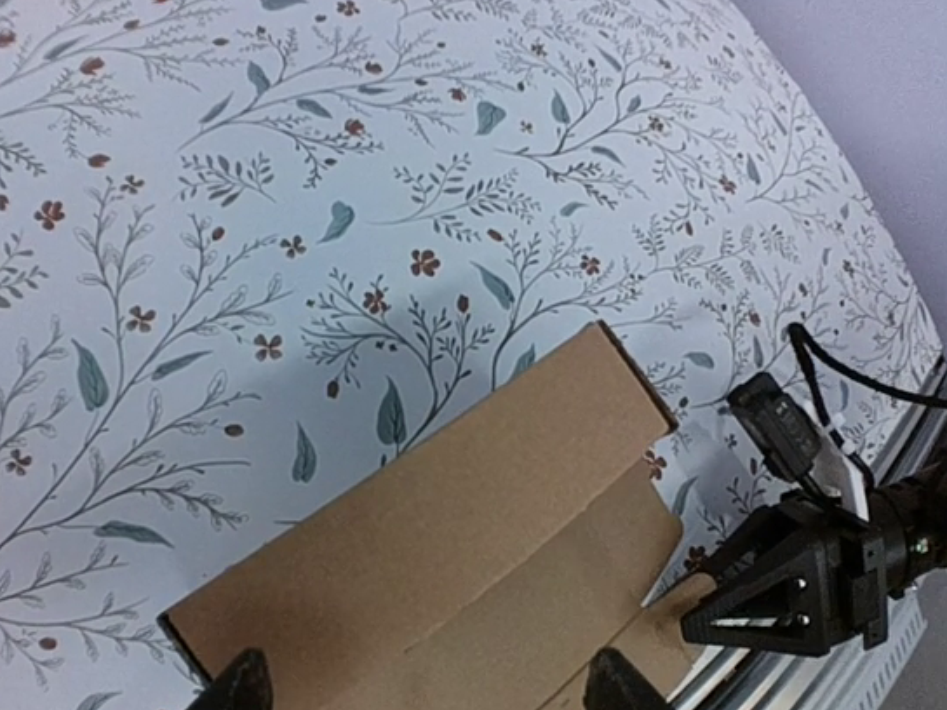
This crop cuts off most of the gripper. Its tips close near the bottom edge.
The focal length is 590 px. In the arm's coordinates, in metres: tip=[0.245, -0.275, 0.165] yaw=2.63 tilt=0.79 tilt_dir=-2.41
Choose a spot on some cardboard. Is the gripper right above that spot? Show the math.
Cardboard: pixel (427, 618)
Spot straight below the gripper: (352, 634)
Gap right in the picture ≈ 0.021 m
Gap up in the picture ≈ 0.005 m
Picture right, in the arm's axes = (cos(yaw), sin(yaw)) = (cos(2.63), sin(2.63)) = (-0.872, 0.490)
Picture up, in the arm's axes = (-sin(yaw), cos(yaw)) = (-0.490, -0.872)
Move = gap right × picture right + gap up × picture up = 0.021 × (-0.872, 0.490) + 0.005 × (-0.490, -0.872) = (-0.021, 0.006) m
Goal = tip + move = (0.245, -0.275) + (-0.021, 0.006) = (0.224, -0.269) m
Length of the move = √((-0.021)² + 0.006²) = 0.022 m
Lined up (within 0.02 m)? 0.022 ≥ 0.02, so no
